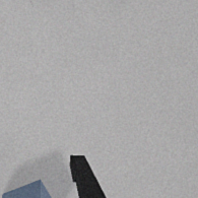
**Question:** What's the distance from my viewpoint to the point at <104, 116>?
**Answer:** 267 millimetres

**Question:** How far into the scene is the point at <102, 58>, counting from the camera?
**Answer:** 251 millimetres

**Question:** Find the distance between the point at <102, 58> and the point at <196, 188>.
**Answer:** 171 millimetres

**Question:** Which sits closer to the camera, the point at <196, 188> or the point at <5, 67>, in this frame?
**Answer:** The point at <5, 67>

**Question:** Using depth, how far is the point at <104, 116> from the point at <5, 67>?
**Answer:** 91 millimetres

